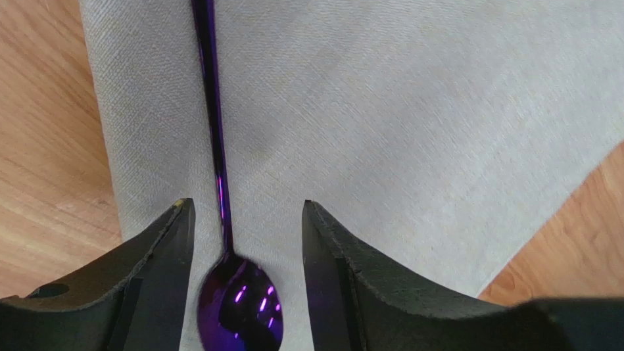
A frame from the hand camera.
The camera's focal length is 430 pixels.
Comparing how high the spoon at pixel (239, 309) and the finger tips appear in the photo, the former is lower.
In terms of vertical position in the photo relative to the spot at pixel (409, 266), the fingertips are further up.
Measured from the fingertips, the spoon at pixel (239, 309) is 0.062 m away.
